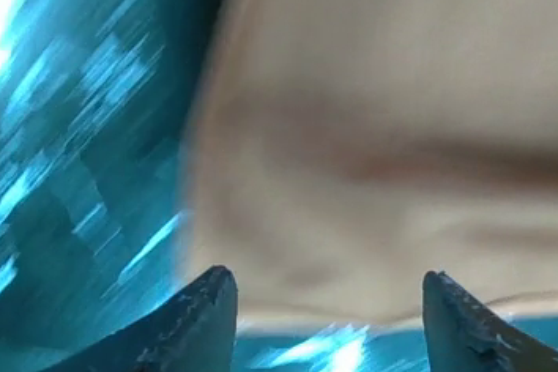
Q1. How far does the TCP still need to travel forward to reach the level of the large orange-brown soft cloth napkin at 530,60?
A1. about 6.0 cm

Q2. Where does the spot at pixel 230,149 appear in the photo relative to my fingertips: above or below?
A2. above

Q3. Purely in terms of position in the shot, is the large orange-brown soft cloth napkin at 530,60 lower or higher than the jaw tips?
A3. higher

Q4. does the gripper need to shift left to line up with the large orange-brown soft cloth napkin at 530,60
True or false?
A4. false

